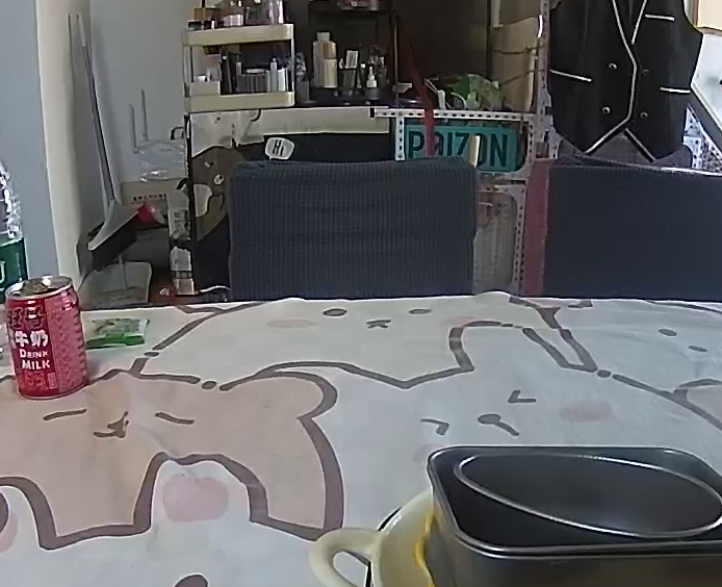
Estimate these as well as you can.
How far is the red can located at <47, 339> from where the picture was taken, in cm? Maybe 62cm.
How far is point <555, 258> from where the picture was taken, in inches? It's 53in away.
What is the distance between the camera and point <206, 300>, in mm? Depth: 2481mm.
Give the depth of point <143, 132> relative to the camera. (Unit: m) It's about 2.76m away.
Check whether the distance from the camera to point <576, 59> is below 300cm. Yes.
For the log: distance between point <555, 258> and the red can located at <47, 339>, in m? About 0.96m.
